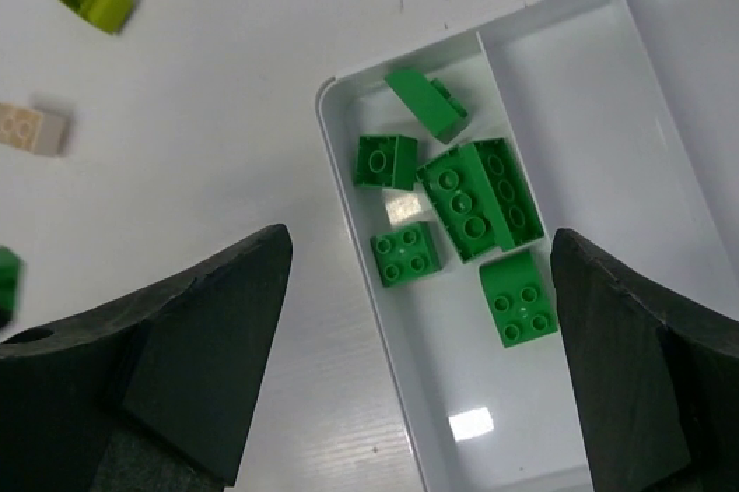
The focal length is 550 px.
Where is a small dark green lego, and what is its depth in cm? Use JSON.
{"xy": [406, 256], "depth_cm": 31.9}
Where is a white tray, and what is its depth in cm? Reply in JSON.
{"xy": [676, 106], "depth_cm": 31.2}
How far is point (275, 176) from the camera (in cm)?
36.9
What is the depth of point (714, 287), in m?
0.299
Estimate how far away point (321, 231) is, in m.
0.358
